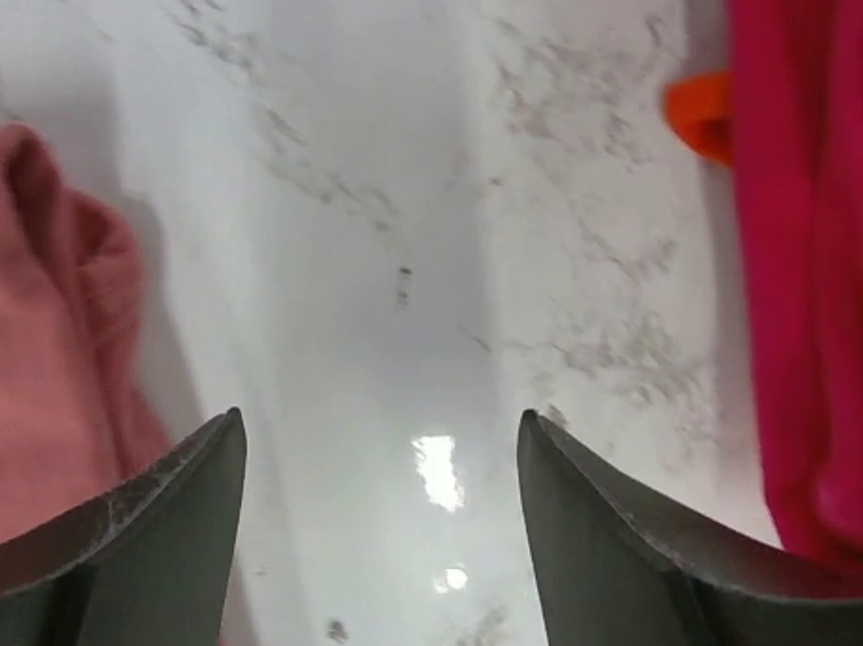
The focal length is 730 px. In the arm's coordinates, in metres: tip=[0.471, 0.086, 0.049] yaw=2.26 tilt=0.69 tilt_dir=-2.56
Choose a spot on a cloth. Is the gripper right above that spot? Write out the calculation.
Cloth: at (860, 240)
Spot straight below the gripper: (367, 391)
Gap right in the image ≈ 0.099 m
Gap up in the image ≈ 0.039 m
Image right, in the arm's axes = (cos(yaw), sin(yaw)) = (cos(2.26), sin(2.26)) = (-0.636, 0.772)
Image up, in the arm's axes = (-sin(yaw), cos(yaw)) = (-0.772, -0.636)
Move = gap right × image right + gap up × image up = 0.099 × (-0.636, 0.772) + 0.039 × (-0.772, -0.636) = (-0.093, 0.052) m
New position = tip + move = (0.471, 0.086) + (-0.093, 0.052) = (0.378, 0.138) m
Distance to move = √((-0.093)² + 0.052²) = 0.107 m
Lined up (within 0.02 m)? 0.107 ≥ 0.02, so no
